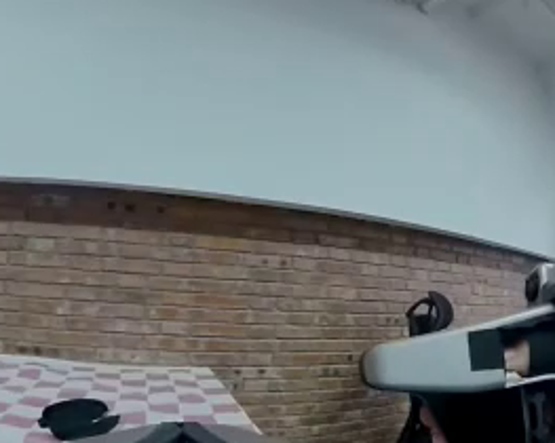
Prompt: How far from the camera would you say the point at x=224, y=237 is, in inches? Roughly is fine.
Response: Its depth is about 50 in.

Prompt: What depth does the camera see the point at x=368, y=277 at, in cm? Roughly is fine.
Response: It's 154 cm away.

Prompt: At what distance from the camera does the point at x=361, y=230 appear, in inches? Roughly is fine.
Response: 61 in or so.

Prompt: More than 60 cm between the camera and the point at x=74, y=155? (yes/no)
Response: Yes

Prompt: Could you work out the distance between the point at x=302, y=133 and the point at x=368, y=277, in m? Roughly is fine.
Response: About 0.72 m, straight-line.

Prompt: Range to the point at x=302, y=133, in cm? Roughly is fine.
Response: That's 132 cm.

